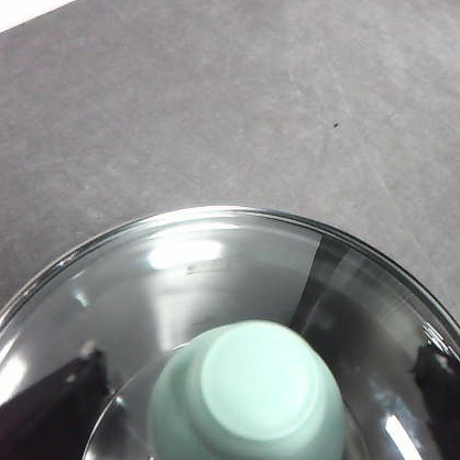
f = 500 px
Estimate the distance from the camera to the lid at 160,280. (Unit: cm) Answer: 17
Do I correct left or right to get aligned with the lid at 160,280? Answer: left
